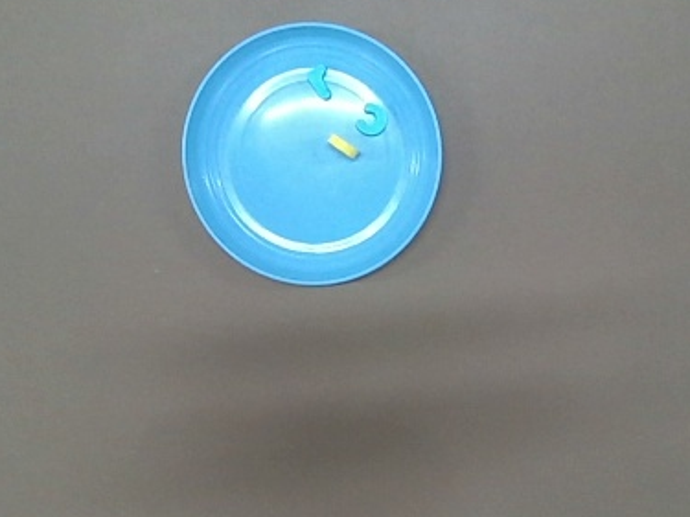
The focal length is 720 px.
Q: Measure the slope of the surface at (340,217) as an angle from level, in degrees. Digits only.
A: 2
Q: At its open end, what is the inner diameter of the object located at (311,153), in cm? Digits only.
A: 18.6
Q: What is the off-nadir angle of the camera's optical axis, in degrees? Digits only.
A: 9
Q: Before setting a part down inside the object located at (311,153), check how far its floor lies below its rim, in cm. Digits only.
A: 1.5
